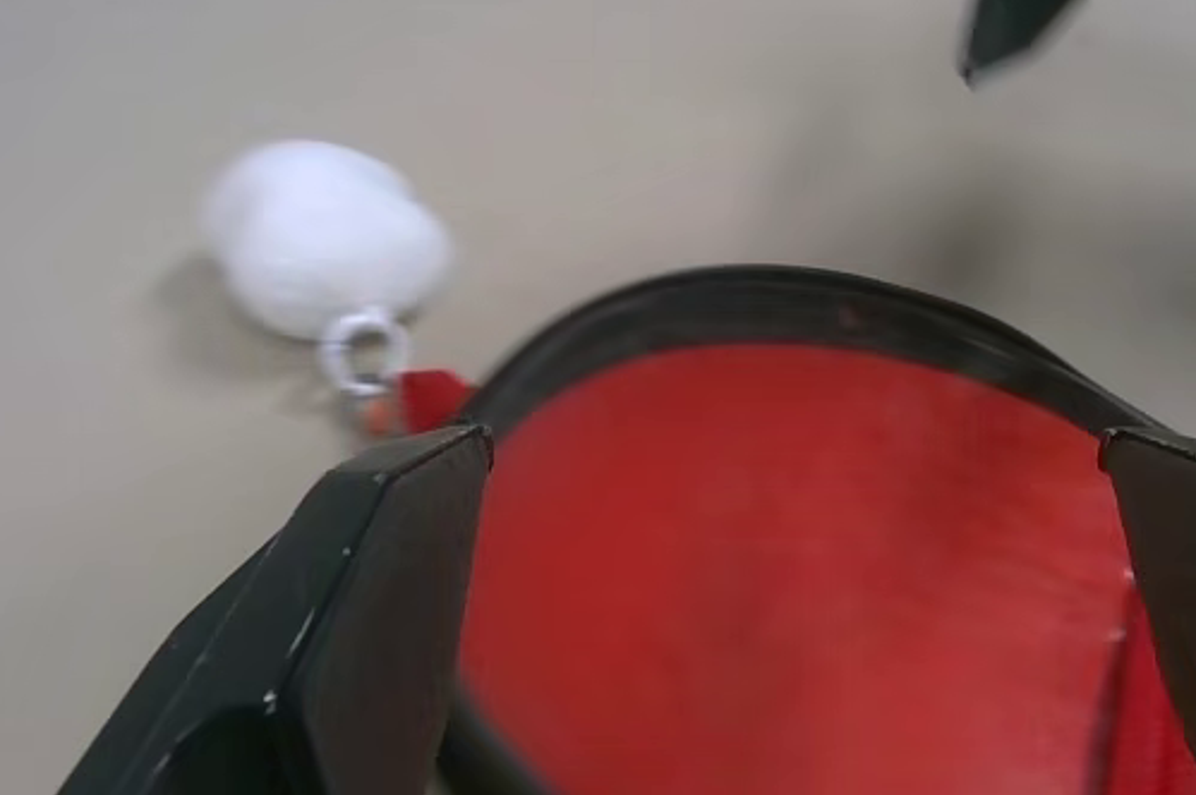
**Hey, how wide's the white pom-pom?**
about 54 millimeters

